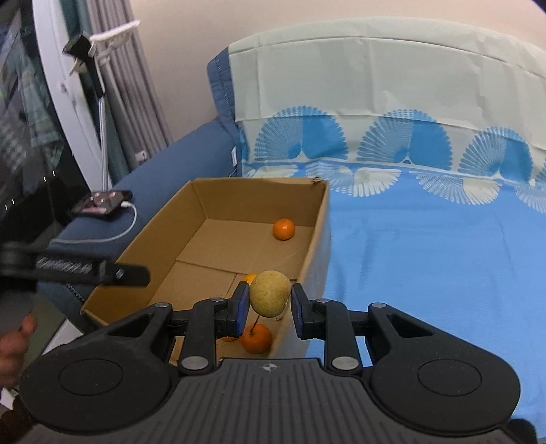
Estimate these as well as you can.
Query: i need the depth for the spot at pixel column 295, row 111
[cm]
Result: The camera is 63.8 centimetres from the spot at pixel column 295, row 111.
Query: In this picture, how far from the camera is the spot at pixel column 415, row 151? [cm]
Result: Approximately 57.0 centimetres.
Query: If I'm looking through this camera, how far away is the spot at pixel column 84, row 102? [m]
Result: 0.775 metres or so.
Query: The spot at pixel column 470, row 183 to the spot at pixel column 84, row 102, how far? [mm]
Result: I get 1397 millimetres.
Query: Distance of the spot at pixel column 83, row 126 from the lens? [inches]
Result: Maybe 33.4 inches.
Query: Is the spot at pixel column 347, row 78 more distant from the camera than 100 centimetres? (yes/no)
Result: no
